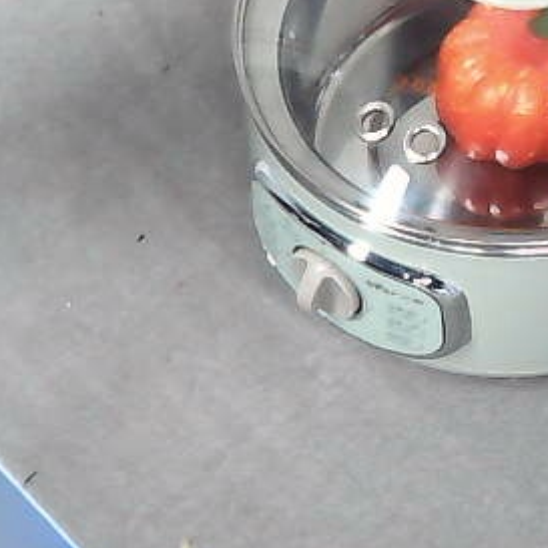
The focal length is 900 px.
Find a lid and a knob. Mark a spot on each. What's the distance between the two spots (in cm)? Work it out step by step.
Lid: at (348, 7), depth ~ 45.9 cm
Knob: at (326, 292), depth ~ 39.8 cm
Offset in the image plane ~ 15.3 cm
Depth offset = 45.9 - 39.8 = 6.1 cm
Straight-line distance = sqrt(offset in the image plane**2 + depth offset**2) = sqrt(15.3**2 + 6.1**2) = 16.5 cm
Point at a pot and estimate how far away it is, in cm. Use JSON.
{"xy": [452, 261], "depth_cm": 35.0}
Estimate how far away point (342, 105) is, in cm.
48.3
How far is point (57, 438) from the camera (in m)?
0.507
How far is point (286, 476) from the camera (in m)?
0.467
